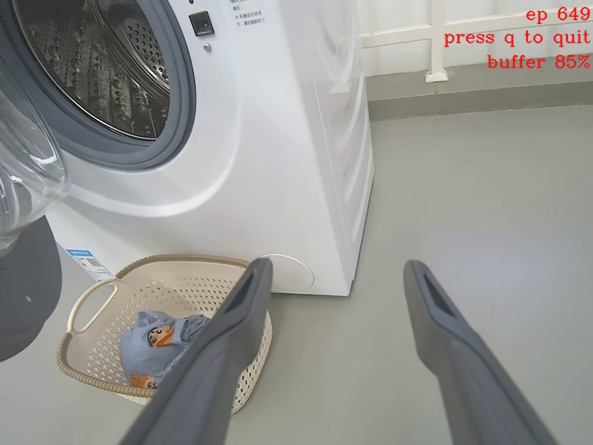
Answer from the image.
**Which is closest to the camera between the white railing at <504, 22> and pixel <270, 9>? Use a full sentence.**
Of the white railing at <504, 22> and pixel <270, 9>, the shallower in depth is pixel <270, 9>.

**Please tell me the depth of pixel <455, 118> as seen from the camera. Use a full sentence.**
From the look of it, pixel <455, 118> is 98.3 cm from the camera.

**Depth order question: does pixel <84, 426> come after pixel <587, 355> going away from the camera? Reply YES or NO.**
YES

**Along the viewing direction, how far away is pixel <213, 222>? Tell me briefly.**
The range from the camera to pixel <213, 222> is 51.8 cm.

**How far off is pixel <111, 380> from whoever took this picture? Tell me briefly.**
Pixel <111, 380> lies at roughly 53.7 cm from the camera.

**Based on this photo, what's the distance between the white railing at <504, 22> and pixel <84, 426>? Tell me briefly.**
Straight-line distance, the white railing at <504, 22> to pixel <84, 426>: 130.5 cm.

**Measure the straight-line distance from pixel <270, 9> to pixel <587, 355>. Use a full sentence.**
Measured in 3D, the distance from pixel <270, 9> to pixel <587, 355> is 55.5 cm.

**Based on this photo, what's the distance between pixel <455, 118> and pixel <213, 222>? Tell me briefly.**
From pixel <455, 118> to pixel <213, 222> it is 83.0 cm.

